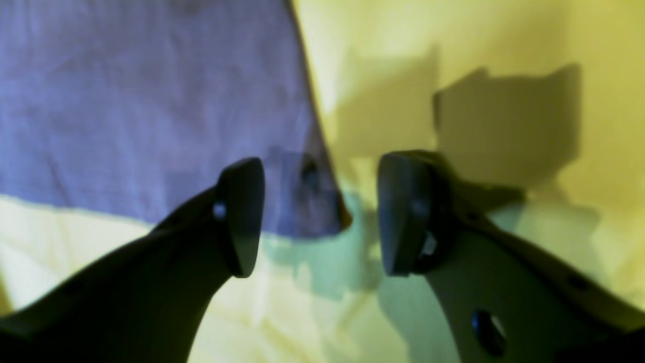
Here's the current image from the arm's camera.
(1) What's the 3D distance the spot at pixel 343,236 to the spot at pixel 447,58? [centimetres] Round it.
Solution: 8
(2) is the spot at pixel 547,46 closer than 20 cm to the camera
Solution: yes
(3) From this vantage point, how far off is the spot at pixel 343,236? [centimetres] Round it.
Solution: 13
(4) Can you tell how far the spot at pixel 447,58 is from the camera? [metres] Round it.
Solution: 0.10
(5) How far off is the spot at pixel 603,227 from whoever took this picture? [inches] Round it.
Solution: 4
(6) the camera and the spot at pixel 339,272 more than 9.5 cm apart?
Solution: yes
